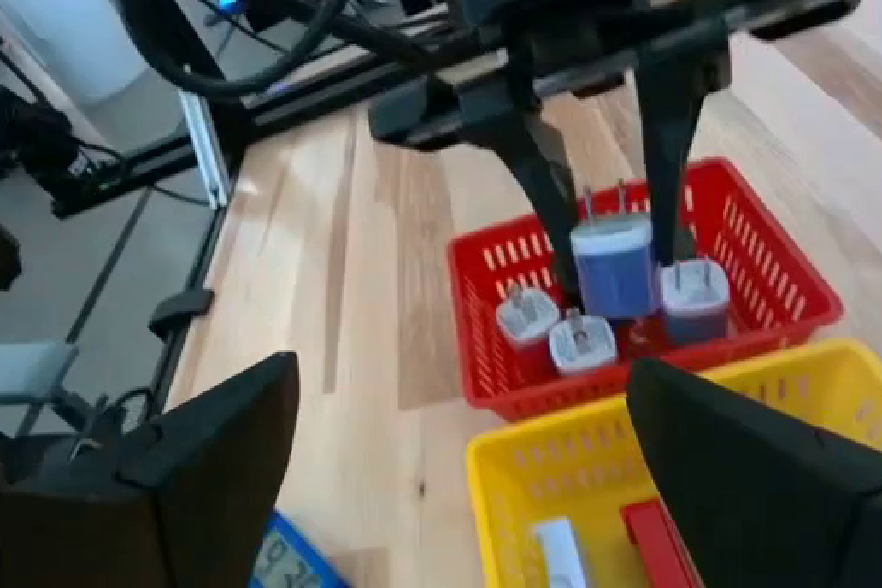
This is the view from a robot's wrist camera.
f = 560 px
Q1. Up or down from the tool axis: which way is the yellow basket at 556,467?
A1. down

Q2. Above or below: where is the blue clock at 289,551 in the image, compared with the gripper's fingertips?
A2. below

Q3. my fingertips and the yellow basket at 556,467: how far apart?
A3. about 6.0 in

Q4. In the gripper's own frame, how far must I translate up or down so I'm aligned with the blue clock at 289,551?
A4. down: 6.7 in

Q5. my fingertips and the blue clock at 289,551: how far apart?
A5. about 8.6 in

